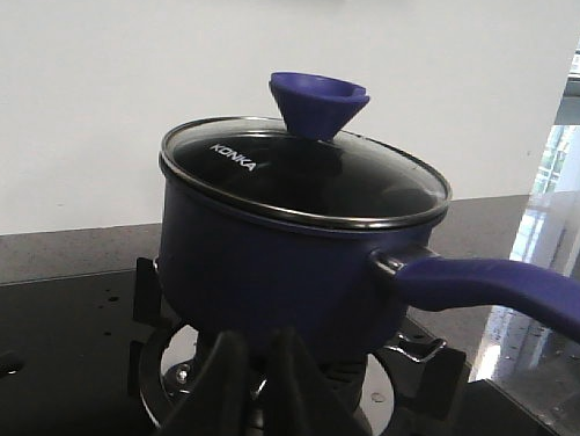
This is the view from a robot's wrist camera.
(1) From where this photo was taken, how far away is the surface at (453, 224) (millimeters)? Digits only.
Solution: 700
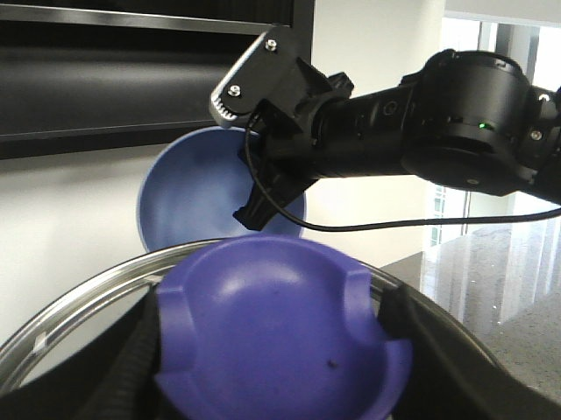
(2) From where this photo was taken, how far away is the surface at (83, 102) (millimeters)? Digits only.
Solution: 446
